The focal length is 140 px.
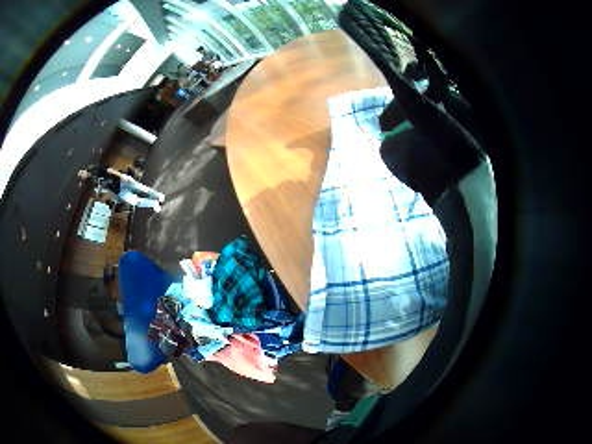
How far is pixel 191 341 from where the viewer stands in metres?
0.405

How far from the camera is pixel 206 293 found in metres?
0.433

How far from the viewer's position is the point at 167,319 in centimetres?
40.9
